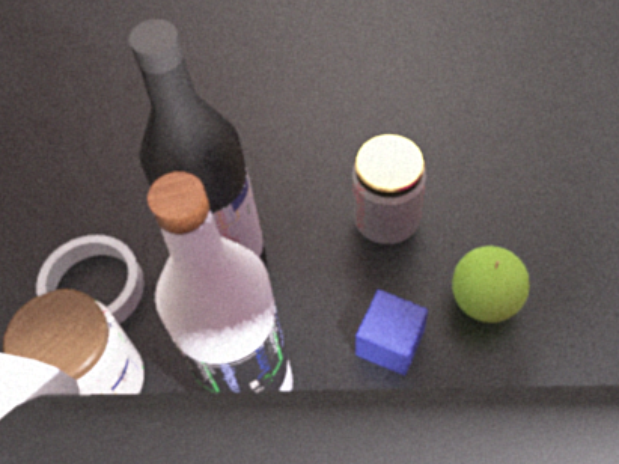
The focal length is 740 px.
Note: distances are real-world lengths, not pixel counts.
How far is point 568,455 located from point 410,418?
0.154 feet

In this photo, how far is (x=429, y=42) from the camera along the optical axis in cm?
86.1

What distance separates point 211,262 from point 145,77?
13.2 centimetres

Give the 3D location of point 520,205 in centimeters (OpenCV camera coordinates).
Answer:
(21.4, -2.7, 73.9)

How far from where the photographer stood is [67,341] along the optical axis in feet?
1.888

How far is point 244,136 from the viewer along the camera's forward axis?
0.805 m

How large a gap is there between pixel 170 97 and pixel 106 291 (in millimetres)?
287

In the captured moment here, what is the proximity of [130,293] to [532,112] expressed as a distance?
46.2 cm

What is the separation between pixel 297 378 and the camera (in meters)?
0.661

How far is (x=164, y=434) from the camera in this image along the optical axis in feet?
0.820

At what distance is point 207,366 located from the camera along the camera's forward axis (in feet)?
1.719

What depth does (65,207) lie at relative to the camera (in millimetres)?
771

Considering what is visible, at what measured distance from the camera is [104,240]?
0.720 metres

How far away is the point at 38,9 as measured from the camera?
92.4 centimetres

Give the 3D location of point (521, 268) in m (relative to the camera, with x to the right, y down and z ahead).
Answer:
(0.187, 0.032, 0.642)

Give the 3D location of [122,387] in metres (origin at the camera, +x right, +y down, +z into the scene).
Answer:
(-0.154, 0.129, 0.625)
